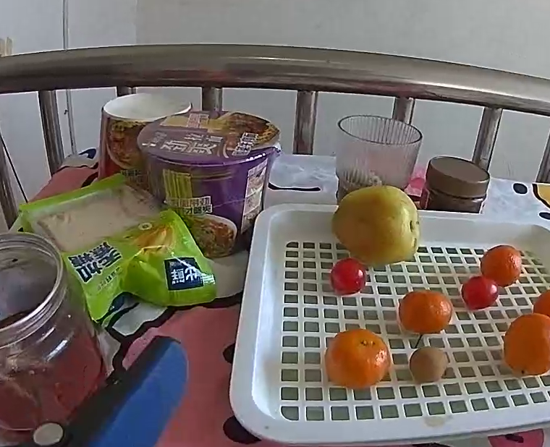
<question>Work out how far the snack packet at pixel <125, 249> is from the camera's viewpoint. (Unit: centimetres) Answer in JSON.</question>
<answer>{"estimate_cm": 32.4}</answer>
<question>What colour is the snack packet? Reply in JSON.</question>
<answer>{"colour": "green"}</answer>
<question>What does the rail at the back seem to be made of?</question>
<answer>The rail seems to be made of shiny metal.</answer>
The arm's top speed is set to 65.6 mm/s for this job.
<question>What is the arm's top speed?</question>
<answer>The arm's top speed is 65.6 mm/s.</answer>
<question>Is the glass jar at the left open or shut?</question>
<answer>The glass jar at the left is open.</answer>
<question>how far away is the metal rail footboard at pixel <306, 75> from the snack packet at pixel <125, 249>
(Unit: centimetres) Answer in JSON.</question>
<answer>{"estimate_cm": 37.3}</answer>
